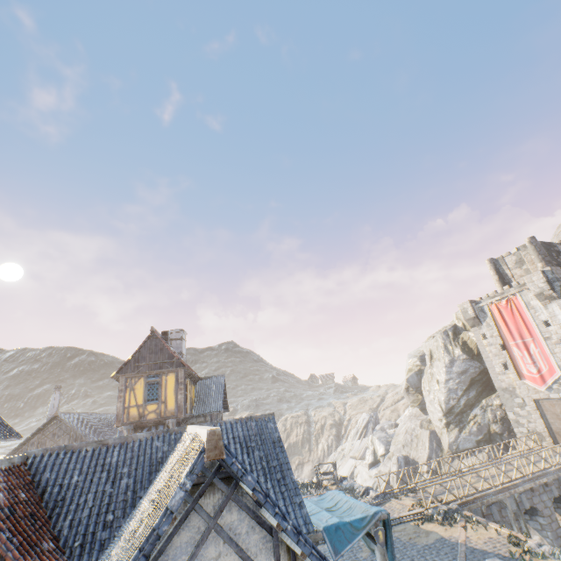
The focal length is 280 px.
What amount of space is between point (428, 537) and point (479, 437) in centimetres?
2415

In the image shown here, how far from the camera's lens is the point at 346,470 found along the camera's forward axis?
47406 millimetres

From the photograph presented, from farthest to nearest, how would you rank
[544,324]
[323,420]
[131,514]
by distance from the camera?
[323,420]
[544,324]
[131,514]

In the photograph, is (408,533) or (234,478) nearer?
(234,478)

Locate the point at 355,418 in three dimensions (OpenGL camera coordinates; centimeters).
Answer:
(1795, -3307, -6719)

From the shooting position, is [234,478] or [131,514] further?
[131,514]

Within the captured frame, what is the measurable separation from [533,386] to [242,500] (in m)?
33.9

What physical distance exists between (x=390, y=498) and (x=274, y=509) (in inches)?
832

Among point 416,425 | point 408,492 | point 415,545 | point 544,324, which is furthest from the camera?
point 416,425

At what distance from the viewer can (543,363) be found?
25734 millimetres

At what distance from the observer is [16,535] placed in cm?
578

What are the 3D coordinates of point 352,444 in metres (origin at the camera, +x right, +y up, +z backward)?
(13.45, -30.56, -52.16)

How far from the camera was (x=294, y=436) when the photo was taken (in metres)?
66.3

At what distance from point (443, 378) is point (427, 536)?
25479 millimetres

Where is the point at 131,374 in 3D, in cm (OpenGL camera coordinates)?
(-1000, -634, -1888)

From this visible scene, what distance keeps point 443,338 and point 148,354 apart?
35.7 meters

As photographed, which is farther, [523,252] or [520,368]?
[523,252]

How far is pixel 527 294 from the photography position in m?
27.2

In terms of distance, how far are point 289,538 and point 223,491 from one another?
102cm

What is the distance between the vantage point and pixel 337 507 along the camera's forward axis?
10273 mm

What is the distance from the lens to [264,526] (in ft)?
12.5

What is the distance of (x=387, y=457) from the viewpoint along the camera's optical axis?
4181 centimetres

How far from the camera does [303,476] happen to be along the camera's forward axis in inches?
2110
